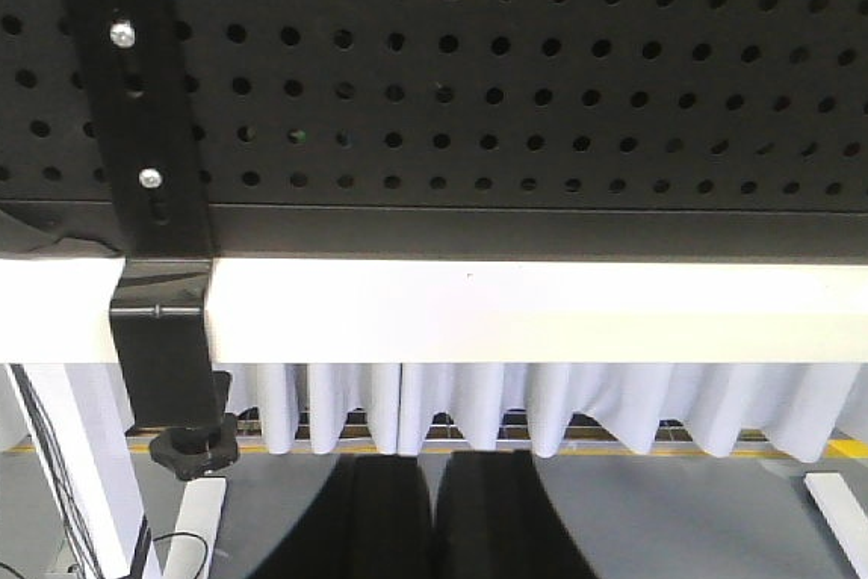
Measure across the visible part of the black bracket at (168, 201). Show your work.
Actual size ≈ 3.0 cm
Endpoints: (115, 209), (205, 196)
Size in the image = √((205 - 115)² + (209 - 196)²) = 91 px
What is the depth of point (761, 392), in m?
1.317
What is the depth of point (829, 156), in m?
0.267
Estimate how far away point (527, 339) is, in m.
0.270
